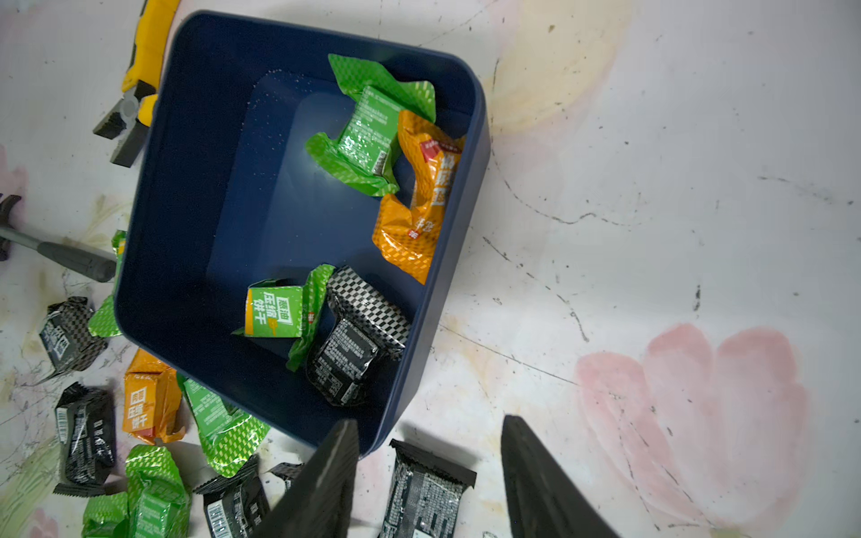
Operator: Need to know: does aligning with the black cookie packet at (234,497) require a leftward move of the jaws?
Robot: yep
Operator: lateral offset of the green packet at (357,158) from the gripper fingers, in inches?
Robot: left: 1.7 in
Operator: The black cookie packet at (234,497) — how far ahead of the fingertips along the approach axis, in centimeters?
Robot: about 5.9 cm
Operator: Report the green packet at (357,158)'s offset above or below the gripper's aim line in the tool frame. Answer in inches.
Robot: up: 2.3 in
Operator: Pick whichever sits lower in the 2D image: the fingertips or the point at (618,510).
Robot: the point at (618,510)
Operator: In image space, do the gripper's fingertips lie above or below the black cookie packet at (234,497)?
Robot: above
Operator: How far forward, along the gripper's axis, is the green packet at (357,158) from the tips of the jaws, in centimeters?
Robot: about 13.1 cm
